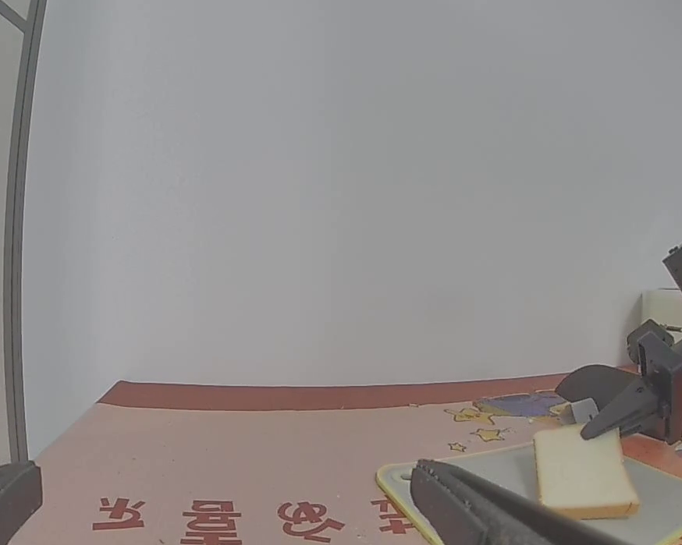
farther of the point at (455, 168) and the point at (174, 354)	point at (455, 168)
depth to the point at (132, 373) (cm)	57.2
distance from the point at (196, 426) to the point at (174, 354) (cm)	20.3
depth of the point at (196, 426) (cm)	42.0
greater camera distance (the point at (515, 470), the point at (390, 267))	point at (390, 267)
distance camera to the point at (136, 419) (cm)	41.5
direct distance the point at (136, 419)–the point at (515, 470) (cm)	40.3
